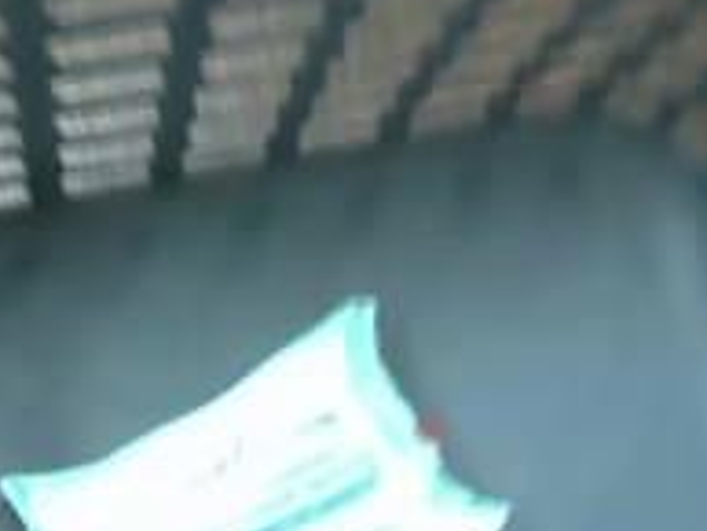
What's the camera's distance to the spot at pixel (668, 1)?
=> Somewhere near 318 millimetres.
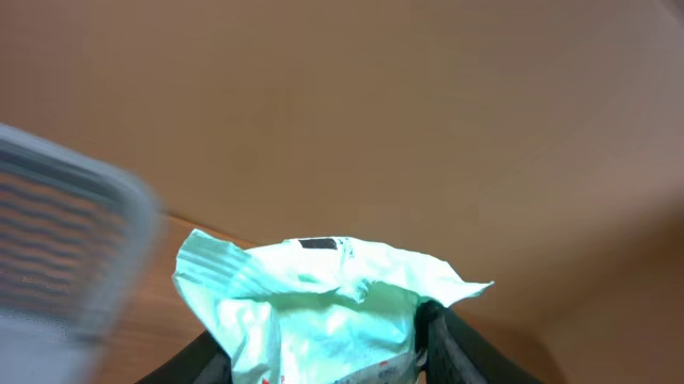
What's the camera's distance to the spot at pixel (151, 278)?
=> Somewhere near 578 millimetres.
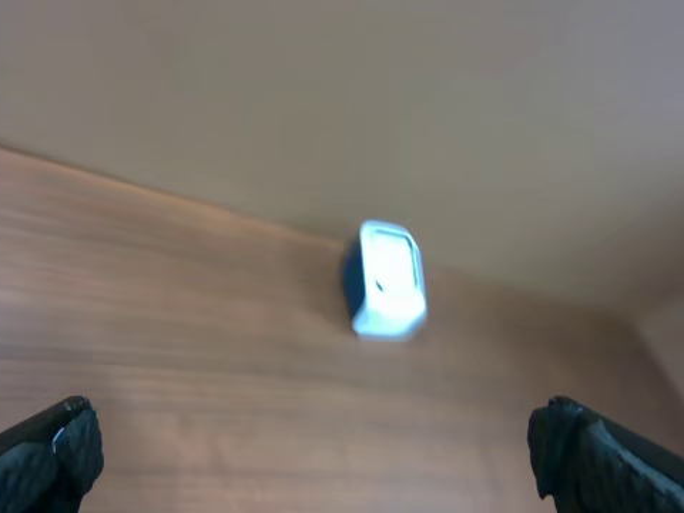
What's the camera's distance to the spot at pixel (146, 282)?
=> Somewhere near 482 millimetres.
